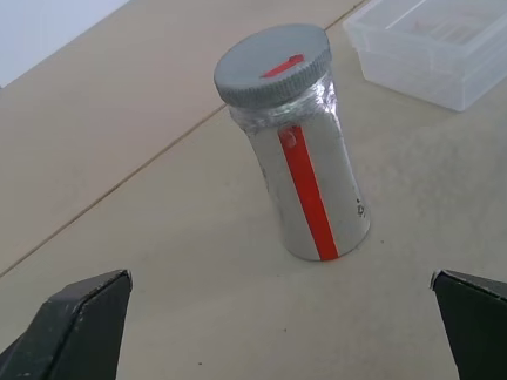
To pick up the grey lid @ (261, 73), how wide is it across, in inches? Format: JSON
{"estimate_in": 1.8}
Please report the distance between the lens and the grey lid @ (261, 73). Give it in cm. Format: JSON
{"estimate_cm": 18.1}
